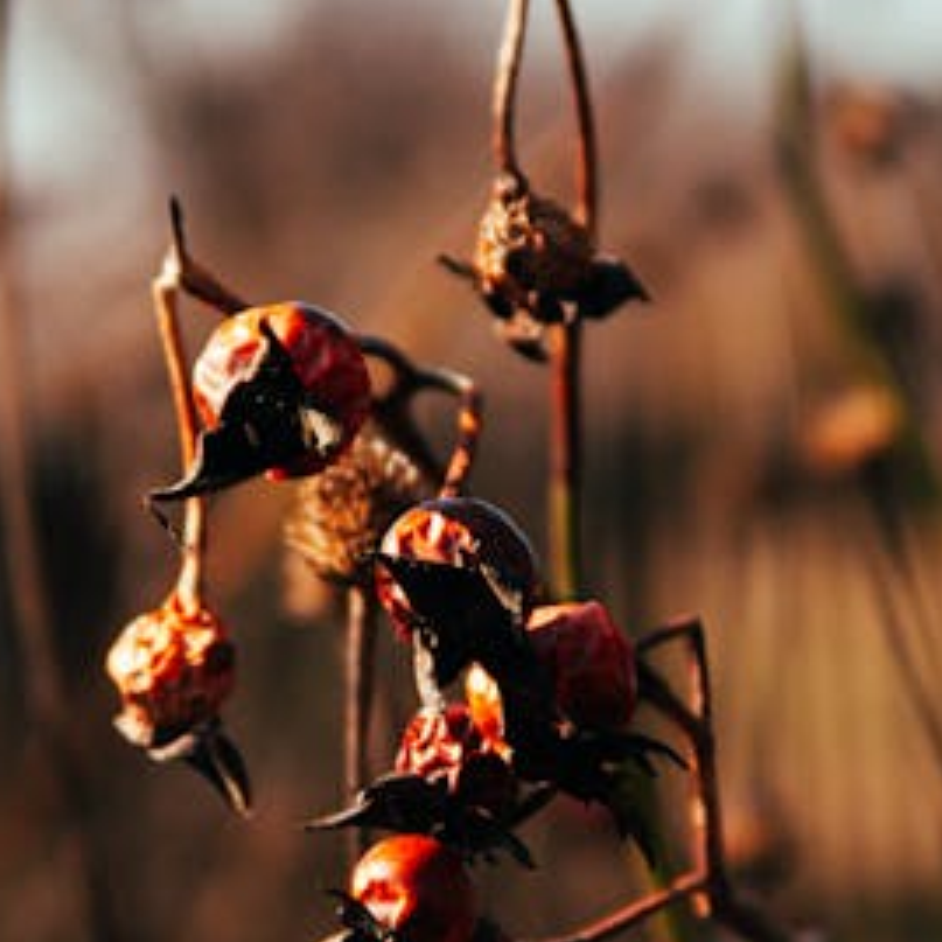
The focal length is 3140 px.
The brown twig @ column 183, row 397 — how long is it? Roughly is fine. 3 centimeters
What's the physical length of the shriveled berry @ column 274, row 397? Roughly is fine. 2 centimeters
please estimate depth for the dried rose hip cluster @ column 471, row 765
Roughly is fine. 22 centimeters
